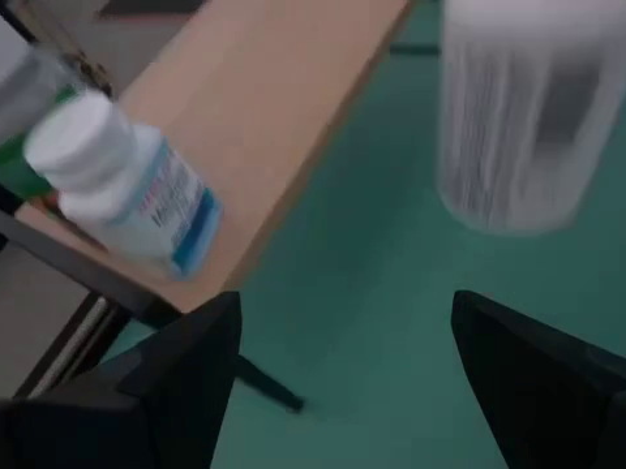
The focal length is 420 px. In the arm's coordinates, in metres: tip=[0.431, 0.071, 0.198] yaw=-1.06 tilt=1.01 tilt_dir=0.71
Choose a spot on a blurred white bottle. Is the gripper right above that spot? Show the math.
Blurred white bottle: pixel (541, 117)
Where the gripper would land: (428, 448)
Offset right in the image: about 0.066 m
Offset up in the image: about 0.063 m
Image right, in the arm's axes = (cos(yaw), sin(yaw)) = (cos(-1.06), sin(-1.06)) = (0.489, -0.872)
Image up, in the arm's axes = (-sin(yaw), cos(yaw)) = (0.872, 0.489)
Move = offset right * image right + offset up * image up = 0.066 * (0.489, -0.872) + 0.063 * (0.872, 0.489) = (0.087, -0.027) m
Goal = tip + move = (0.431, 0.071) + (0.087, -0.027) = (0.518, 0.044) m
Length of the move = sqrt(0.087^2 + (-0.027)^2) = 0.091 m
Lined up (within 0.02 m)? 0.091 >= 0.02, so no
